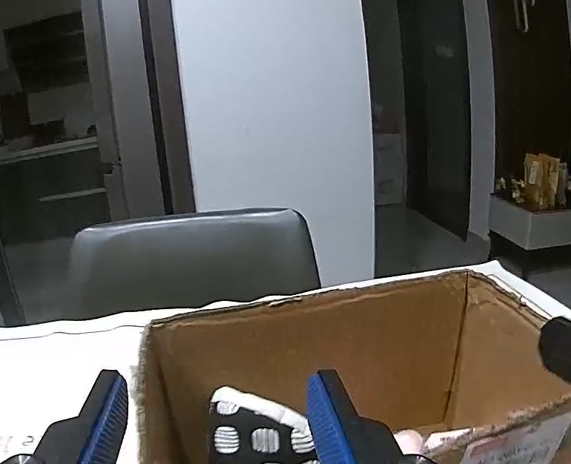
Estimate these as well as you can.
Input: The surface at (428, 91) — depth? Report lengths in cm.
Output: Maybe 308.9 cm.
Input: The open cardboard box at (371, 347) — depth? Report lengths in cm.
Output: Maybe 30.7 cm.
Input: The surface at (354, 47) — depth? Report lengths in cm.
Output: Maybe 134.4 cm.
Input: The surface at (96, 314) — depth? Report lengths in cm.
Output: Maybe 61.3 cm.
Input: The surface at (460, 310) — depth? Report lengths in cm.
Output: Maybe 31.8 cm.
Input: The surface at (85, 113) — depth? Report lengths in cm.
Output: Maybe 318.7 cm.
